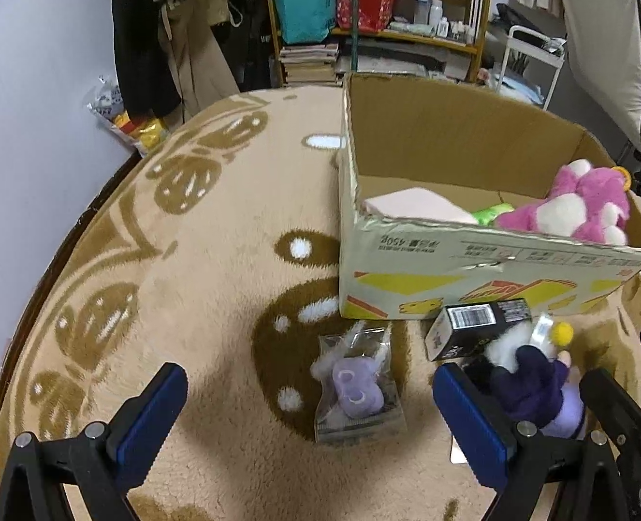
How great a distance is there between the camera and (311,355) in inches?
7.54

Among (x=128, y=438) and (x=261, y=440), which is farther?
(x=261, y=440)

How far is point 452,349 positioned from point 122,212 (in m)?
0.356

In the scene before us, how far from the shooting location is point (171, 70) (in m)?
0.744

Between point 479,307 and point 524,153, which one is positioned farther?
point 524,153

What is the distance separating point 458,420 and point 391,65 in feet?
3.560

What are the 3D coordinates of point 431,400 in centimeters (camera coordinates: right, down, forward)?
(7.6, 9.3, 17.5)

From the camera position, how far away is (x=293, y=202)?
0.269 meters

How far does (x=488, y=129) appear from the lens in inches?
8.28

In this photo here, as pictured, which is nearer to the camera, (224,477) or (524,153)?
(224,477)

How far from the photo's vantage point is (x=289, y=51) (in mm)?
813

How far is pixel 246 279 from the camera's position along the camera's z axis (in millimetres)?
225

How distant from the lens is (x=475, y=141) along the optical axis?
0.733 ft

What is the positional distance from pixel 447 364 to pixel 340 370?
0.094 meters

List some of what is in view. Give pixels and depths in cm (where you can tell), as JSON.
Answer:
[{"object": "open cardboard box", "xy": [484, 260], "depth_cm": 12.8}, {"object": "barcode", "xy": [471, 316], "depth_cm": 15.9}, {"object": "pink plush", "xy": [571, 207]}, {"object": "round rug", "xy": [228, 255], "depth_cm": 24.0}, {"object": "purple-and-white plush doll", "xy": [537, 386], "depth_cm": 12.2}, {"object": "clear bag", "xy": [356, 391]}]

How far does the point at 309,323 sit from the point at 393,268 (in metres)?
0.087

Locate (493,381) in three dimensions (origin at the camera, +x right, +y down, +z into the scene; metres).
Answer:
(0.099, 0.067, 0.139)

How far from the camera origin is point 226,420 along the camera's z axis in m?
0.169
